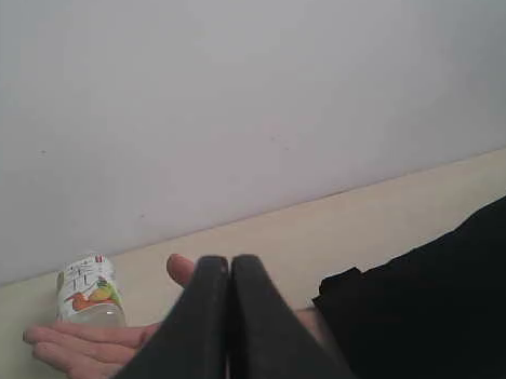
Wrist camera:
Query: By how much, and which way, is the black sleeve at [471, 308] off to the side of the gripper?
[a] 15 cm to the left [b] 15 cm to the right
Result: b
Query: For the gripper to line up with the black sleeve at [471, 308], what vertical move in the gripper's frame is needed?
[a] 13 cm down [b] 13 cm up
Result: a
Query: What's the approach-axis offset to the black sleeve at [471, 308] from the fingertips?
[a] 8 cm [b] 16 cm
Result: b
